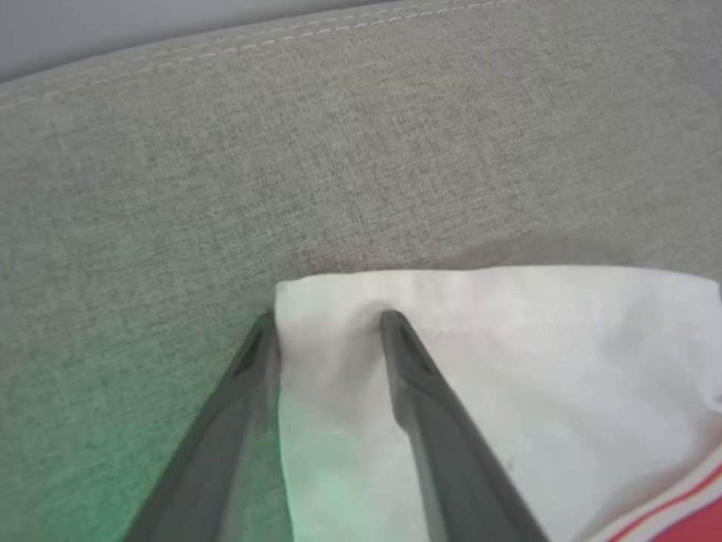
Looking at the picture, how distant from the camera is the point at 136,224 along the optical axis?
9.7 cm

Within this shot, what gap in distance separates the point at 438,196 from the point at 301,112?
51 millimetres

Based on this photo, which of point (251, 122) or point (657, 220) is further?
point (657, 220)

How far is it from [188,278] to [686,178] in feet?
0.59

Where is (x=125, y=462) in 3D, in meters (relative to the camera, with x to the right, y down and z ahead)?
(-0.060, 0.049, 0.090)

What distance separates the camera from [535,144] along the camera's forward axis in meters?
0.13

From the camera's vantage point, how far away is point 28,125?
0.09 meters

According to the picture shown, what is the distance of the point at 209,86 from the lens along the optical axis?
4.11 inches

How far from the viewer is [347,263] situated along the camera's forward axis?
0.362 ft

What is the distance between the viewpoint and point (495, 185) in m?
0.12

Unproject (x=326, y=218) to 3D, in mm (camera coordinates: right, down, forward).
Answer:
(-11, -16, 111)

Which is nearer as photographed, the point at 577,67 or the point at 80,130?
the point at 80,130

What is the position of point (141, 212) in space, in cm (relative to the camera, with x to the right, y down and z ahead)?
(-6.1, -1.6, 9.7)

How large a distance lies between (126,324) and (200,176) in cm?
4.5

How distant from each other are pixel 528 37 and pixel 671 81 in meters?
0.07

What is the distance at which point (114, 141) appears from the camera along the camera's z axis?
9.6 centimetres

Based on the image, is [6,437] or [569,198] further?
[569,198]

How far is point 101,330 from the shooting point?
3.62 inches

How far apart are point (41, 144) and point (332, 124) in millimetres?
82

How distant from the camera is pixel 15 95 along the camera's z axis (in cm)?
9.0

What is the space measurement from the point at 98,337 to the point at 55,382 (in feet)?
0.05
